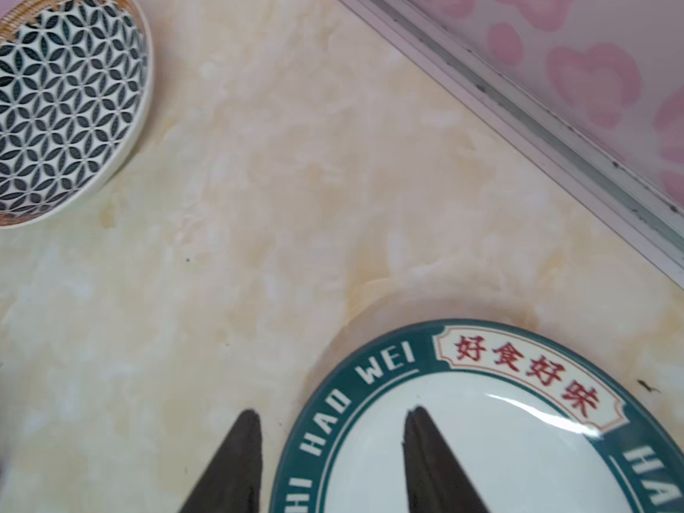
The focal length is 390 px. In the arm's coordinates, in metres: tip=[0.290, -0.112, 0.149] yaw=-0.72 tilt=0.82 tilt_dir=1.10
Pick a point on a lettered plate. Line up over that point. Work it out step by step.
Lettered plate: at (588, 486)
Spot straight below the gripper: (392, 385)
Error right in the picture ≈ 0.090 m
Error up in the picture ≈ -0.039 m
Picture right, in the arm's axes = (cos(yaw), sin(yaw)) = (cos(-0.72), sin(-0.72)) = (0.752, -0.659)
Picture up, in the arm's axes = (-sin(yaw), cos(yaw)) = (0.659, 0.752)
Move = error right · picture right + error up · picture up = 0.090 · (0.752, -0.659) + (-0.039) · (0.659, 0.752) = (0.042, -0.089) m
Goal = tip + move = (0.290, -0.112) + (0.042, -0.089) = (0.332, -0.201) m
Length of the move = √(0.042² + (-0.089)²) = 0.098 m
Lined up before the move (within 0.02 m)? 0.098 ≥ 0.02, so no
